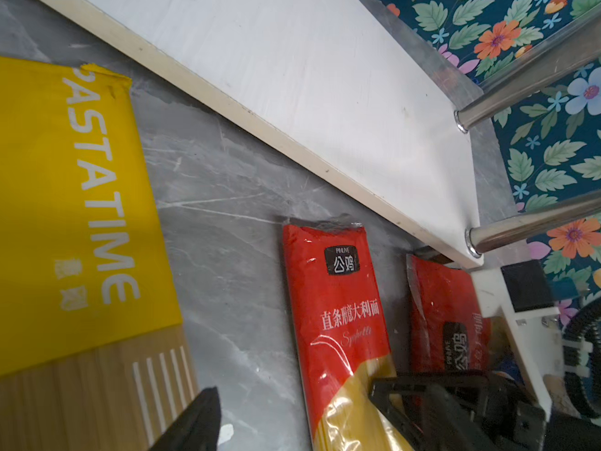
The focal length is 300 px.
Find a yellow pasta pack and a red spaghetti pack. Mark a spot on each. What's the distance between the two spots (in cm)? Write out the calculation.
Yellow pasta pack: at (40, 267), depth ~ 12.4 cm
Red spaghetti pack: at (450, 330), depth ~ 28.1 cm
Gap across the image ~ 24.3 cm
Depth gap = 28.1 - 12.4 = 15.7 cm
Total distance = sqrt(gap across the image**2 + depth gap**2) = sqrt(24.3**2 + 15.7**2) = 28.9 cm
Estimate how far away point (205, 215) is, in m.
0.212
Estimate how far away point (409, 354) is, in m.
0.302
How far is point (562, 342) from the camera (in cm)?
20.0
